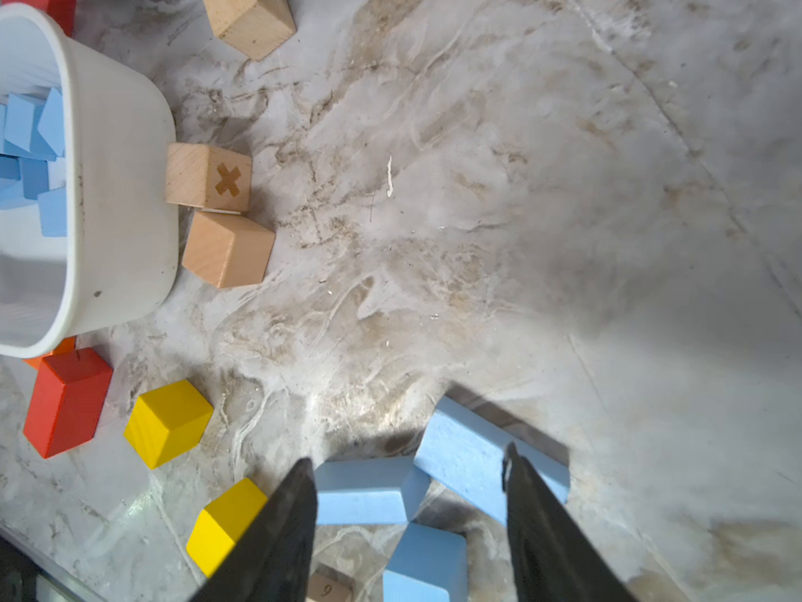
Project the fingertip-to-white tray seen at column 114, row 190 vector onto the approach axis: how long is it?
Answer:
Approx. 0.120 metres
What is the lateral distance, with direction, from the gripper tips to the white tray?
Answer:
Left 0.150 metres
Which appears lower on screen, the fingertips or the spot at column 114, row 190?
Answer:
The fingertips
